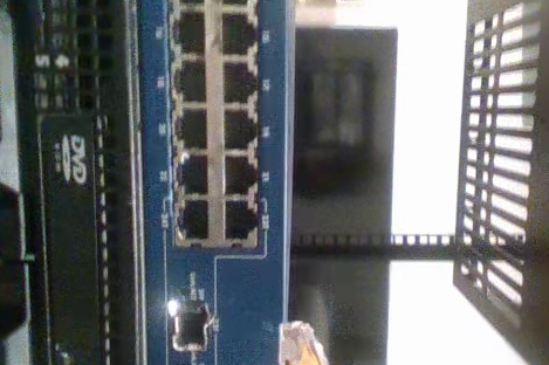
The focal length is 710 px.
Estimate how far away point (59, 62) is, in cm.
20.2
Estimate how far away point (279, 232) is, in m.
0.225
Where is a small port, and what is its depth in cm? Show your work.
Pixel: (241, 176)
Endpoints: (241, 157), (241, 193)
Size in pixels = 193 - 157 = 36 px
Actual size ≈ 1.1 cm
Depth = focal length · actual size / size in pixels = 710 · 1.1 / 36 = 21.7 cm
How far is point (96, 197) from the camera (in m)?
0.209
